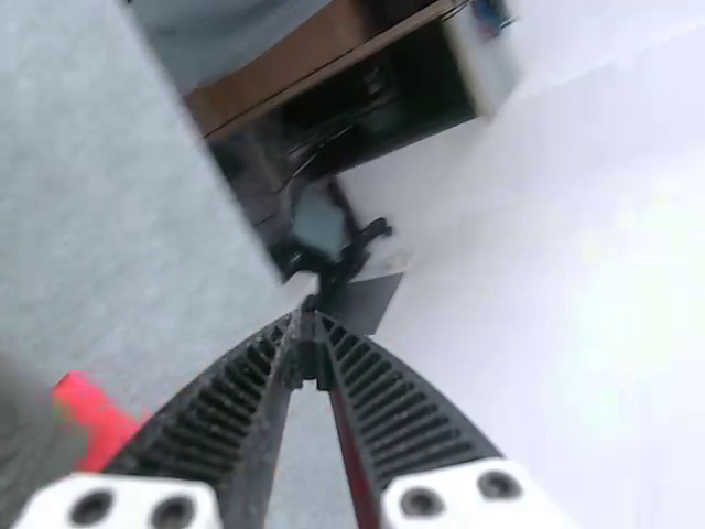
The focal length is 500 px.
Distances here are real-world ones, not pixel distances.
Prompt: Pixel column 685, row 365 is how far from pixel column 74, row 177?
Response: 0.838 metres.

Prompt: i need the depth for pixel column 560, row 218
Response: 1.271 metres.

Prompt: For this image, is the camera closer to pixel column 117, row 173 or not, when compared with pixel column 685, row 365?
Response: Yes.

